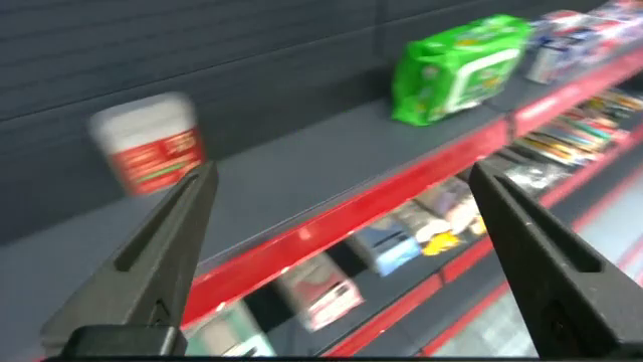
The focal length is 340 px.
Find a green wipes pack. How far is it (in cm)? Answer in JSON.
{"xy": [456, 65], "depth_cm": 40.8}
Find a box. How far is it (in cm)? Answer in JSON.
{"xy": [383, 242], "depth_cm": 78.5}
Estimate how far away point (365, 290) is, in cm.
74.0
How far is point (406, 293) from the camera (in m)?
0.739
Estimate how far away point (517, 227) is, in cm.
10.3
